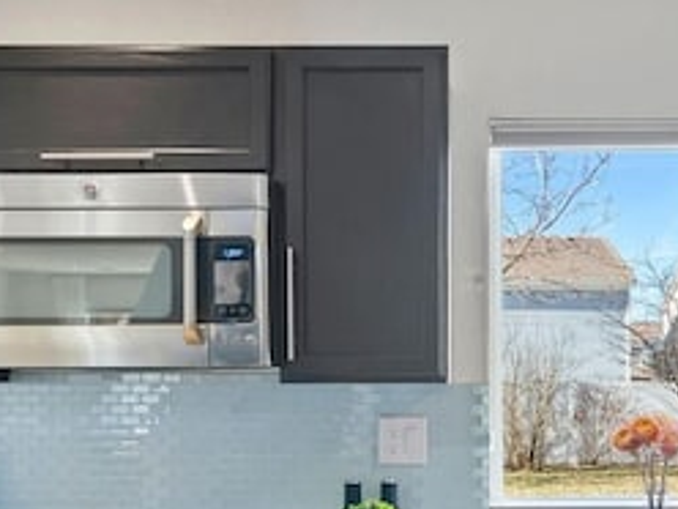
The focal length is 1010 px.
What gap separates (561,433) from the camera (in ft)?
8.56

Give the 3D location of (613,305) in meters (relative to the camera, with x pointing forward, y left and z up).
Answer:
(2.63, -0.73, -0.13)

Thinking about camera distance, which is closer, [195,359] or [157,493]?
[195,359]

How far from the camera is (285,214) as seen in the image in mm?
2313

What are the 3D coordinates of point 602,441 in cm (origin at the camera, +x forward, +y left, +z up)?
(259, -70, -49)

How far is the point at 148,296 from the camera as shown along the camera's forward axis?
88.6 inches

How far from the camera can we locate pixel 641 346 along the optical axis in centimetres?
260

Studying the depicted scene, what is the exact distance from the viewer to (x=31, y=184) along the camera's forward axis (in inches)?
91.7

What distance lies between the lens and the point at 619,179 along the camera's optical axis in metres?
2.65

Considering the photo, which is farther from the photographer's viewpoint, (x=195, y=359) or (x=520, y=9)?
(x=520, y=9)

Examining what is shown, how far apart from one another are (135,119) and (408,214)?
64cm

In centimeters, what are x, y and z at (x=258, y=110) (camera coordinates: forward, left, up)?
(234, 17, 31)

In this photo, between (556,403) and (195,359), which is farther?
(556,403)

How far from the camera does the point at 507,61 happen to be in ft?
8.64

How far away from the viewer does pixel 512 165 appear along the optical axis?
8.82 ft

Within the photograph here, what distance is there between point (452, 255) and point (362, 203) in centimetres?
41

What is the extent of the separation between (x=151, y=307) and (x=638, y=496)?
51.9 inches

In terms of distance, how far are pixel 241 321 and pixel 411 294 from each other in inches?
14.7

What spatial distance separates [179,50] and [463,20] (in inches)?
29.2

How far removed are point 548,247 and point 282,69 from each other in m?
0.84

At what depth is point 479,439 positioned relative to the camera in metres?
2.54
